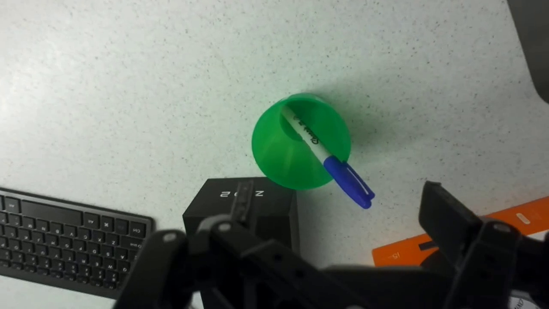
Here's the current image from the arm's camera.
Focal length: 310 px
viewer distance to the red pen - Red pen not visible
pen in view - Yes
